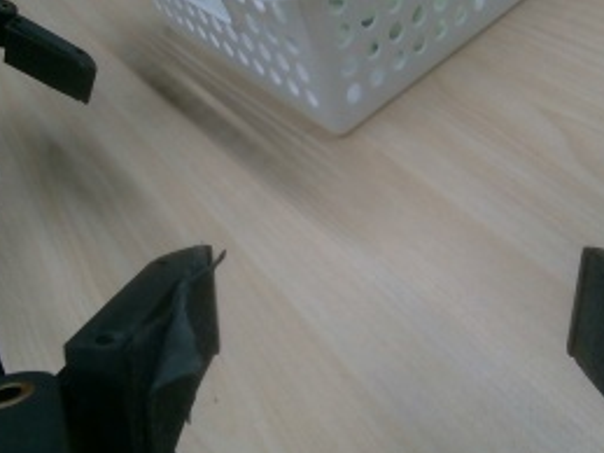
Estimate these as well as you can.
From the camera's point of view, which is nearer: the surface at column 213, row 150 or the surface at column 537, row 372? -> surface at column 537, row 372
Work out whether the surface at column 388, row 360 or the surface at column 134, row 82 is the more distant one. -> surface at column 134, row 82
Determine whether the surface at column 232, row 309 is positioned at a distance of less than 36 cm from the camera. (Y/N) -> Y.
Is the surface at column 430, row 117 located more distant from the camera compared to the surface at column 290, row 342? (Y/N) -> Y.
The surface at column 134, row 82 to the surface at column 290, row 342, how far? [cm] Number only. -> 21.8
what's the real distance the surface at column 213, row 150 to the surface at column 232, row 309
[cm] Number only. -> 9.9
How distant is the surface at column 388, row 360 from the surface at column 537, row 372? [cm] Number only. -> 5.1
